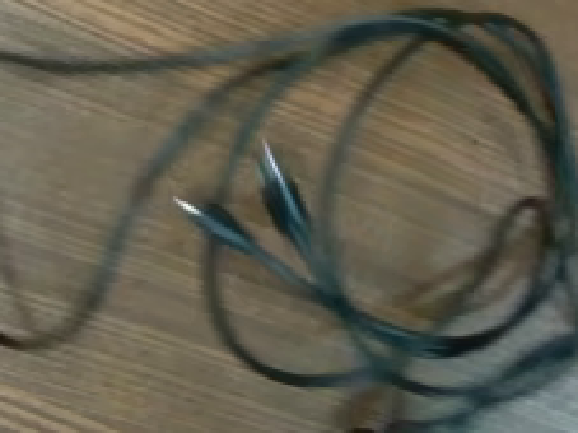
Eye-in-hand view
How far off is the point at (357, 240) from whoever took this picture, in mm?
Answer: 300 millimeters
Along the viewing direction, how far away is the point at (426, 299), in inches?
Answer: 12.1 inches
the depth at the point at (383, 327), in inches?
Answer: 11.9 inches
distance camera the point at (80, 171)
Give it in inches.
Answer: 10.6 inches
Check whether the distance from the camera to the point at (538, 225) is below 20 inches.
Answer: Yes
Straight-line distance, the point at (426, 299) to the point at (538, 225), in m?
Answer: 0.051 meters
